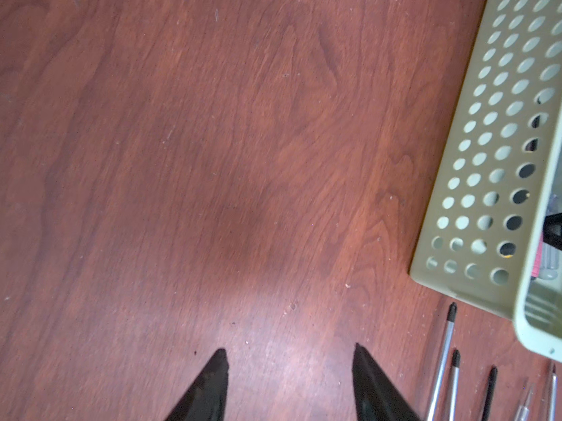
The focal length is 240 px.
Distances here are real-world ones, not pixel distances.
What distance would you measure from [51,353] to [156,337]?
50mm

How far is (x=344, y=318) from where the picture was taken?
180 millimetres

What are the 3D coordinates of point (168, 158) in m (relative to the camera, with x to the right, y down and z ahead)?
(-0.067, -0.029, 0.153)

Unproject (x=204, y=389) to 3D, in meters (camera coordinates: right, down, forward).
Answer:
(-0.022, 0.048, 0.071)

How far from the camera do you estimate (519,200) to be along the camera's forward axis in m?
0.14

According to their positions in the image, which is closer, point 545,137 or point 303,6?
point 545,137

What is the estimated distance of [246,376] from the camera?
16.2cm

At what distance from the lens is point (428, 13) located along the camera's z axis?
0.668 ft

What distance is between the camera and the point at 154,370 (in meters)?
0.15

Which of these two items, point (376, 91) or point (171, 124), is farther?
point (376, 91)

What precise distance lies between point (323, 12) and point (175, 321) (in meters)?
0.22

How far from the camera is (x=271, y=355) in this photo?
0.545 feet

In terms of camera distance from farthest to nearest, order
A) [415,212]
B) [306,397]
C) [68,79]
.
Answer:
[415,212] > [306,397] > [68,79]

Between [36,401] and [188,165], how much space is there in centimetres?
14.3

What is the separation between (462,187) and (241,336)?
0.596ft

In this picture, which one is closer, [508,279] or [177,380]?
[508,279]

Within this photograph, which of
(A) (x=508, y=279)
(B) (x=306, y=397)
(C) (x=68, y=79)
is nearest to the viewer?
(A) (x=508, y=279)

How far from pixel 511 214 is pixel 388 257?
8.1 cm

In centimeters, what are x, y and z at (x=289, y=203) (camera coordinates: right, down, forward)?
(0.6, -0.4, 17.1)

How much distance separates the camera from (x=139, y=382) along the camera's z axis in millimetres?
147

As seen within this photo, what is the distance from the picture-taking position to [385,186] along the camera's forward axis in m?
0.19

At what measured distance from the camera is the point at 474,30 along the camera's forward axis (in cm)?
21.6

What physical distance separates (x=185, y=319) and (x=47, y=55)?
6.16 inches
